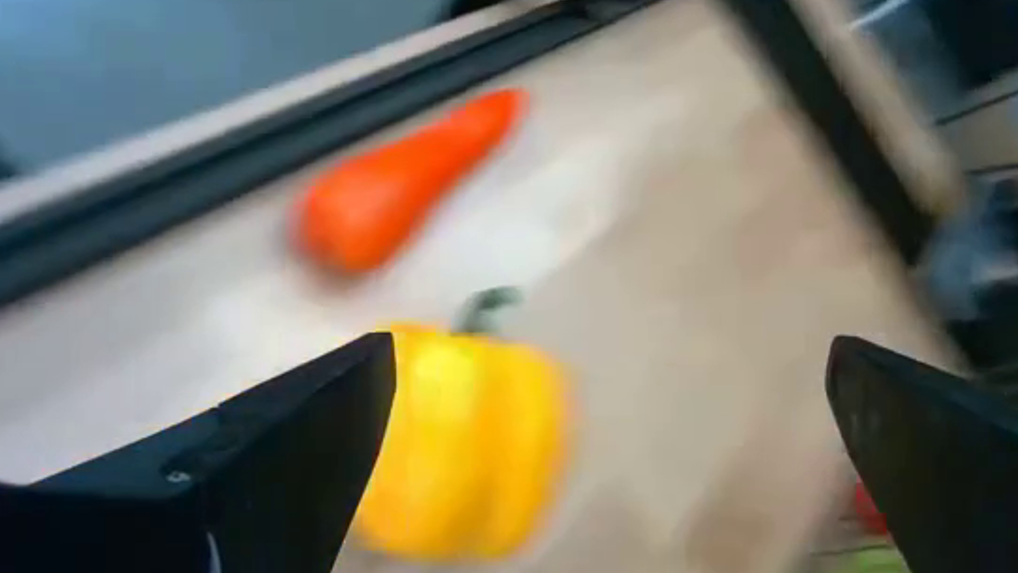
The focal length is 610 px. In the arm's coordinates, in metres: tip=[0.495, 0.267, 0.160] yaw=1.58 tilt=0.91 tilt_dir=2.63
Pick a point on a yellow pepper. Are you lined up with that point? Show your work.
Yellow pepper: pixel (474, 446)
Where the gripper would land, going straight down: (429, 423)
Gap right in the picture ≈ 0.015 m
Gap up in the picture ≈ -0.006 m
Picture right, in the arm's axes = (cos(yaw), sin(yaw)) = (cos(1.58), sin(1.58)) = (-0.009, 1.000)
Picture up, in the arm's axes = (-sin(yaw), cos(yaw)) = (-1.000, -0.009)
Move = gap right * picture right + gap up * picture up = 0.015 * (-0.009, 1.000) + (-0.006) * (-1.000, -0.009) = (0.006, 0.015) m
New position = tip + move = (0.495, 0.267) + (0.006, 0.015) = (0.501, 0.282) m
Distance to move = sqrt(0.006^2 + 0.015^2) = 0.016 m
Lined up (within 0.02 m)? 0.016 < 0.02, so yes
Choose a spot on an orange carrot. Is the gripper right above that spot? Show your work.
Orange carrot: pixel (370, 201)
Where the gripper would land, going straight down: (429, 423)
Gap right in the picture ≈ -0.019 m
Gap up in the picture ≈ 0.082 m
Picture right, in the arm's axes = (cos(yaw), sin(yaw)) = (cos(1.58), sin(1.58)) = (-0.009, 1.000)
Picture up, in the arm's axes = (-sin(yaw), cos(yaw)) = (-1.000, -0.009)
Move = gap right * picture right + gap up * picture up = -0.019 * (-0.009, 1.000) + 0.082 * (-1.000, -0.009) = (-0.082, -0.020) m
New position = tip + move = (0.495, 0.267) + (-0.082, -0.020) = (0.413, 0.247) m
Distance to move = sqrt((-0.082)^2 + (-0.020)^2) = 0.084 m
Lined up (within 0.02 m)? 0.084 >= 0.02, so no
